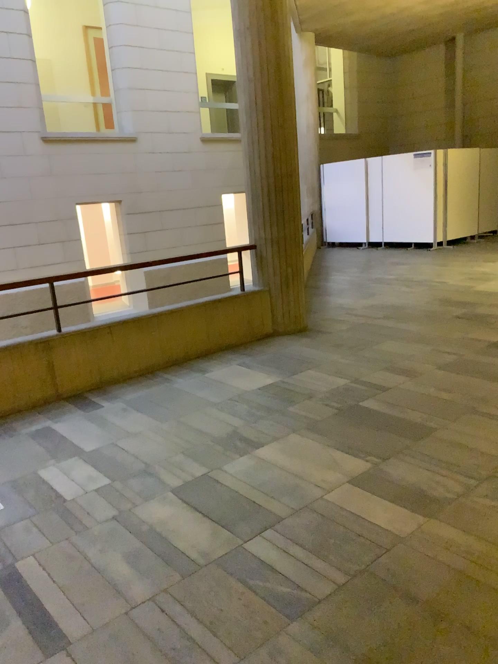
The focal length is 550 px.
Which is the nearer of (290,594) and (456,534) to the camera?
(290,594)

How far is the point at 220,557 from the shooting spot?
2.21 m

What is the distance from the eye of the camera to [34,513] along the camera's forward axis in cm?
265

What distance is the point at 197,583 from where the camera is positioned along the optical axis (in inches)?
81.7

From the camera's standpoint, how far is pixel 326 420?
3449 mm

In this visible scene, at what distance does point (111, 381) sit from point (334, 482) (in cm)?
237

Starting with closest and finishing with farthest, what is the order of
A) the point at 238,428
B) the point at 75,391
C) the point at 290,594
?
the point at 290,594, the point at 238,428, the point at 75,391

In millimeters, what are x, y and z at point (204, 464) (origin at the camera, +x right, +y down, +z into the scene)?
(-234, 762, 3018)

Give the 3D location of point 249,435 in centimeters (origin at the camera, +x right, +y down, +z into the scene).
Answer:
(1, 67, 333)

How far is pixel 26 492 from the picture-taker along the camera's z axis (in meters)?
2.85

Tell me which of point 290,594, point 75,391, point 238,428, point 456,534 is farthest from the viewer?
point 75,391

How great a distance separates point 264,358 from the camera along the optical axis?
4844 millimetres

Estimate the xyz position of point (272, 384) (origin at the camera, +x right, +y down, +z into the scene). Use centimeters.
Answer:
(19, 45, 419)

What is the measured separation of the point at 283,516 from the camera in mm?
2463

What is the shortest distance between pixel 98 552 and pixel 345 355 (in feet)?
9.52

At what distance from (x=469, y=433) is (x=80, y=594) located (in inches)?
85.4

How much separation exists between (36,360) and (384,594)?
3042mm

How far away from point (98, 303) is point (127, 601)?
2.87m

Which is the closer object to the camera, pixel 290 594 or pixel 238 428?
pixel 290 594

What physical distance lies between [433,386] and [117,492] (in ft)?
7.45

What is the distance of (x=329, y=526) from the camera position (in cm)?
236

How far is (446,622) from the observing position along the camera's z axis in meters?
1.81

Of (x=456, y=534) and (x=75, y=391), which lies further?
(x=75, y=391)
